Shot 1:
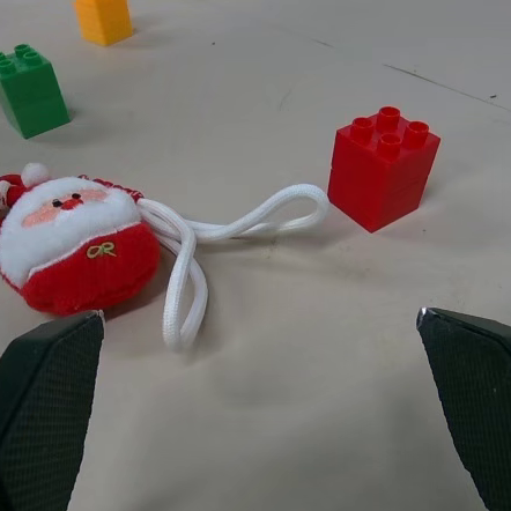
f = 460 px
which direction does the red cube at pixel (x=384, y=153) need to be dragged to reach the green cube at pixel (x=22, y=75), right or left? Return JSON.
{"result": "left"}

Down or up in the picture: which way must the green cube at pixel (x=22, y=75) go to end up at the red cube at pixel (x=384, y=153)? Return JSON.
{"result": "down"}

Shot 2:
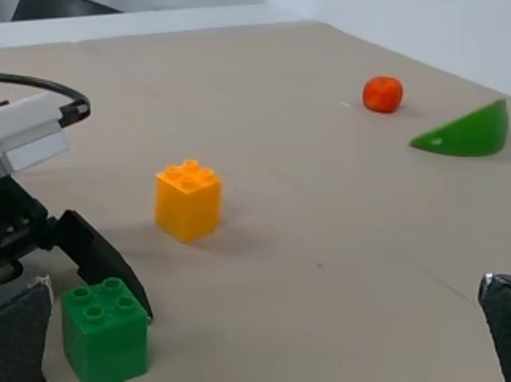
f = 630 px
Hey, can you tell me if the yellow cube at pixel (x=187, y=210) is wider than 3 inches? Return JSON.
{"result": false}

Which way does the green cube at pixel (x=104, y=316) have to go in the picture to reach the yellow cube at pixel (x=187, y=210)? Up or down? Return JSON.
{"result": "up"}

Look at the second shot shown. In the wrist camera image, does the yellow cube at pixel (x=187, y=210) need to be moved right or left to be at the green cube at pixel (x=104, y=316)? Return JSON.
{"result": "left"}

